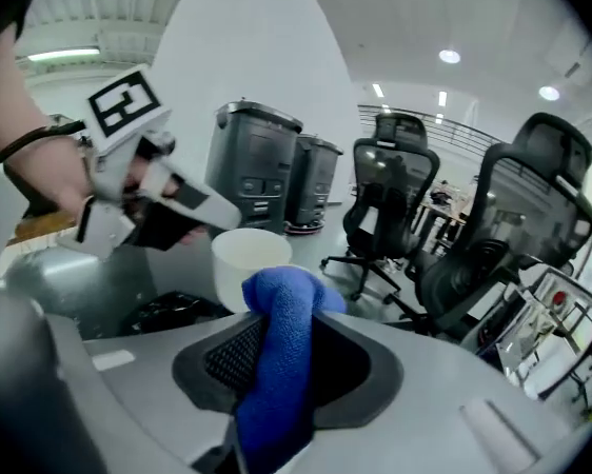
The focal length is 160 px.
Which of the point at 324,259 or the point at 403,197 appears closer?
the point at 403,197

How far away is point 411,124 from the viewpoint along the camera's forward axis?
0.554m

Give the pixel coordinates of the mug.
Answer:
(251,264)

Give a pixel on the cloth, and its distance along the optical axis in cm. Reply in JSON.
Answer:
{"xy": [278, 357], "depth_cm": 7.9}

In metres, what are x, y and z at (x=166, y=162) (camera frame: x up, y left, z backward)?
(0.060, 0.104, -0.099)

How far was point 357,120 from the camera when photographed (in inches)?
107.74

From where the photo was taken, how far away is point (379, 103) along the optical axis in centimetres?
412.4

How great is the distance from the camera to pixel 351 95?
7.393ft

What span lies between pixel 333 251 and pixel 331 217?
1.185m

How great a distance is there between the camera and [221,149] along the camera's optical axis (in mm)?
809

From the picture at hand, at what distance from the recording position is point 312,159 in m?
1.393

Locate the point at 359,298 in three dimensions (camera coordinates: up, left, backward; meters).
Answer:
(-0.425, -0.440, -1.020)

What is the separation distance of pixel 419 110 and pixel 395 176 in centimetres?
582.6

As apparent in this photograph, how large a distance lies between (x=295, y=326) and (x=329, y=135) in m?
2.743

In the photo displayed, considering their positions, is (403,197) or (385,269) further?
(385,269)

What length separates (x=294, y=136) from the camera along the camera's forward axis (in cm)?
97.9

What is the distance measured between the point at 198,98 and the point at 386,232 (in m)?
1.518

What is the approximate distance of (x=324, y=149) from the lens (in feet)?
4.651

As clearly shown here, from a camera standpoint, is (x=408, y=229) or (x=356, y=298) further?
(x=356, y=298)
